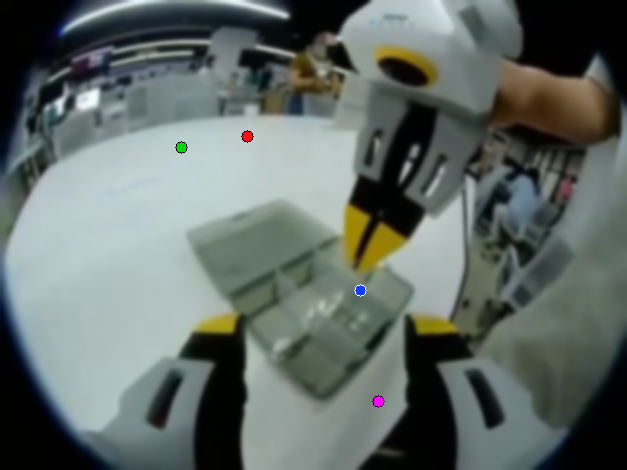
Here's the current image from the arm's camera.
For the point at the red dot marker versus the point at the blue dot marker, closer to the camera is the point at the blue dot marker.
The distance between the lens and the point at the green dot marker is 49.4 cm.
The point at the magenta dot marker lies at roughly 14.6 cm from the camera.
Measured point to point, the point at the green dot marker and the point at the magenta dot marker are 72.8 cm apart.
